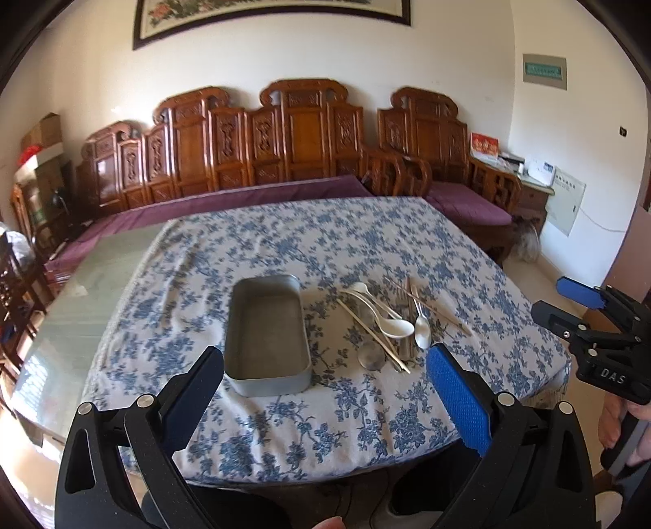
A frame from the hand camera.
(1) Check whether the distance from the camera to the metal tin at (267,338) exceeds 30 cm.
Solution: yes
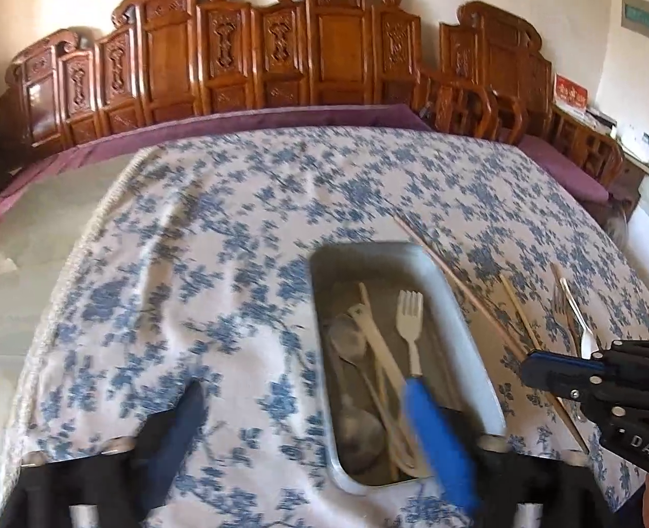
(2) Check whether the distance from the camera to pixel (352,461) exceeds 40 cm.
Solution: no
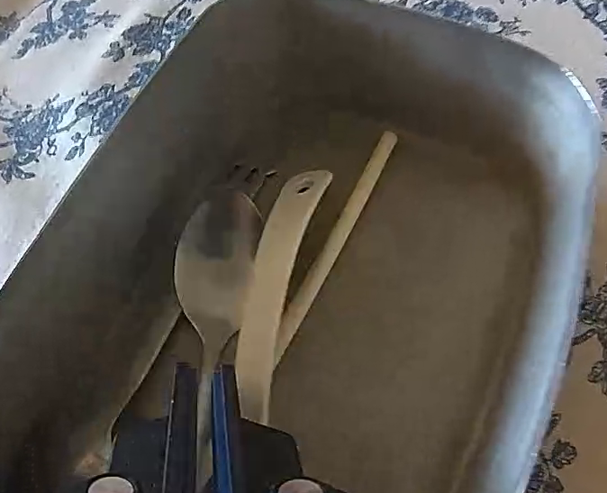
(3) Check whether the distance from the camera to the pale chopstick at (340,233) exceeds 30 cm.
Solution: no
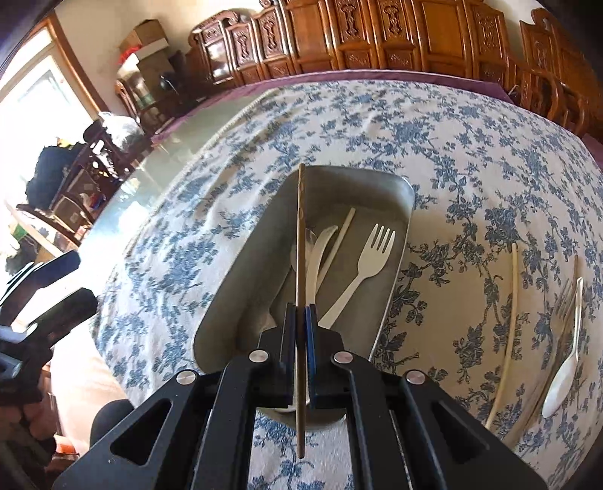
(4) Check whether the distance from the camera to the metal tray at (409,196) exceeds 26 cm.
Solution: no
